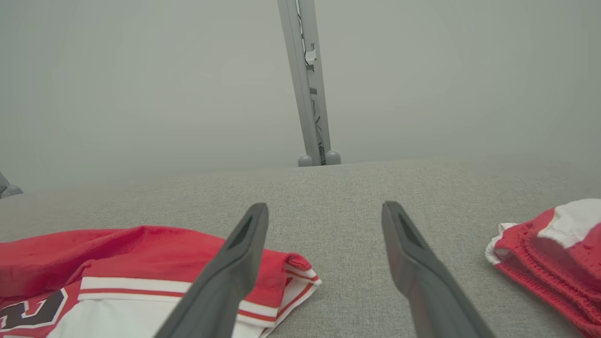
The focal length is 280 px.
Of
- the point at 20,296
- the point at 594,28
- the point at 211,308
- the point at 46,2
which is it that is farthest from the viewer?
the point at 46,2

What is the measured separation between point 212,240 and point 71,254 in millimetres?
114

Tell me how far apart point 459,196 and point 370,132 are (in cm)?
41.3

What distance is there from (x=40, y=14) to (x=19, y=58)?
0.144 meters

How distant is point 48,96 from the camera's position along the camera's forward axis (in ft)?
2.498

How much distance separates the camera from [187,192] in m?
0.429

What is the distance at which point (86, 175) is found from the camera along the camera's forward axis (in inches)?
34.82

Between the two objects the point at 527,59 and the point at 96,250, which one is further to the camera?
the point at 527,59

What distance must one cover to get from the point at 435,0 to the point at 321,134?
37.2 cm

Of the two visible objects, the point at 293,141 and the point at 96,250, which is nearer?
the point at 96,250

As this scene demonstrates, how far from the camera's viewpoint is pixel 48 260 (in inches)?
9.26

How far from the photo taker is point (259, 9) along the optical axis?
23.60 inches

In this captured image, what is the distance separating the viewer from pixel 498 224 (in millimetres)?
266

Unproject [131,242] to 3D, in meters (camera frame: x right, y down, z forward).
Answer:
(-0.159, 0.070, 0.273)

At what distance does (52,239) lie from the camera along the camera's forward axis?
26.3 centimetres

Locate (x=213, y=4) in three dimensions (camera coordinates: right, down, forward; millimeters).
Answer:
(-177, -335, 607)

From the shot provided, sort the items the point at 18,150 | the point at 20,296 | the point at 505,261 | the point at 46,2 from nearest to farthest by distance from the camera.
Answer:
the point at 505,261, the point at 20,296, the point at 46,2, the point at 18,150

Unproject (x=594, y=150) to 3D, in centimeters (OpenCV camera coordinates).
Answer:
(73.3, -4.9, 64.0)

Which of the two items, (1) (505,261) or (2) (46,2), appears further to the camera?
(2) (46,2)

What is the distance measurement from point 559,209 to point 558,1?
1.788ft

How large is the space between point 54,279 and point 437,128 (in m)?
0.722

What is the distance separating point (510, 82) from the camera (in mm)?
599

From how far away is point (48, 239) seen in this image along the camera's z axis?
0.261 meters
